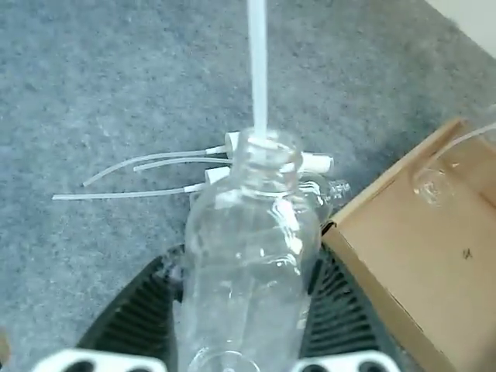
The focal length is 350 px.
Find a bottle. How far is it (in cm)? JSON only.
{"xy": [253, 229], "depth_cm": 11.3}
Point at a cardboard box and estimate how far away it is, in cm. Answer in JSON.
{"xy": [421, 257], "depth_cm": 26.4}
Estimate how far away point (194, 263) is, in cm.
11.2
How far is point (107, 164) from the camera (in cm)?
25.8
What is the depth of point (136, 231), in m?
0.239
